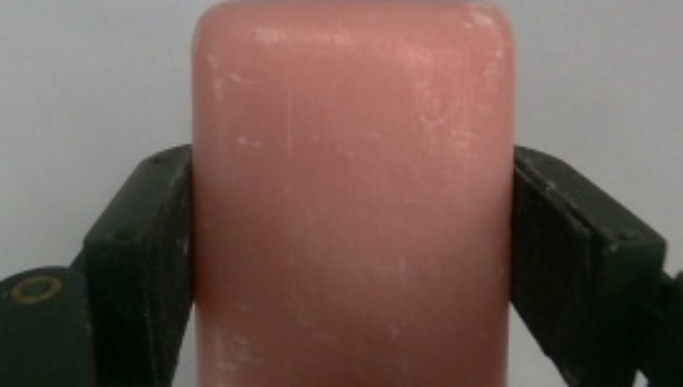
depth from camera for the spot at <418, 251>
(Unit: inches) Answer: 2.9
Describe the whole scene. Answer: A pink block with rounded corners, which looks like a bar of soap, is held between two dark gripper fingers. Its surface has small pale scuffs and scratches. The background is plain light grey.
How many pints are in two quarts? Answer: Four pints.
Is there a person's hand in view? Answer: No, there isn't.
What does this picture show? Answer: It shows a dark two-fingered gripper with a smooth pink block between its jaws against a pale grey background.
